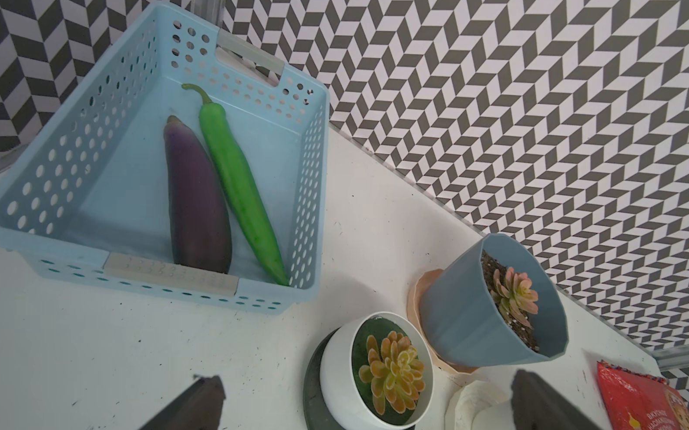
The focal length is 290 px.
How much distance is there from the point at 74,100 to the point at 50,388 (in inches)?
8.18

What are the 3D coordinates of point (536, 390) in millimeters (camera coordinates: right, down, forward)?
(52, 45, 78)

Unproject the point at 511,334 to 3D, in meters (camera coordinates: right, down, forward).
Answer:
(0.162, 0.109, 0.282)

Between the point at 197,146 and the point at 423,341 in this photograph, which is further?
the point at 197,146

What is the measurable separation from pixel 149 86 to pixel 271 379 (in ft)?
1.192

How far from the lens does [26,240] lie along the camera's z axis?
181mm

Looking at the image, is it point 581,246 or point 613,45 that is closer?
point 613,45

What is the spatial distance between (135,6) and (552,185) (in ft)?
2.130

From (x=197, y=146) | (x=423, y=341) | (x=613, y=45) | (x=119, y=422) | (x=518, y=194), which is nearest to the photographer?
(x=119, y=422)

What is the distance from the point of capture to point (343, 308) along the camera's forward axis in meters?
0.363

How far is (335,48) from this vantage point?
458 mm

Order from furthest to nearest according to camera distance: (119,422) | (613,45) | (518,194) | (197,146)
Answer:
(518,194), (613,45), (197,146), (119,422)

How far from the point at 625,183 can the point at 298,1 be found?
1.863ft

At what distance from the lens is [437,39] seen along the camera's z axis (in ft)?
1.360

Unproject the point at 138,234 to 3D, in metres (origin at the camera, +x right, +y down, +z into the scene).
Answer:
(-0.205, 0.019, 0.293)

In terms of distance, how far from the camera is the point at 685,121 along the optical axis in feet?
1.285

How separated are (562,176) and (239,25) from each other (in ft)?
1.888

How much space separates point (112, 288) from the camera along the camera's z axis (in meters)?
0.263

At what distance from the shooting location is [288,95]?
427 millimetres

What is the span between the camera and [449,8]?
0.389 m

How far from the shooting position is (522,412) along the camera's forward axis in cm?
8.5

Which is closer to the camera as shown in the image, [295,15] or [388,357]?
[388,357]

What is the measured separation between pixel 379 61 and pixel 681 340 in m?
0.858
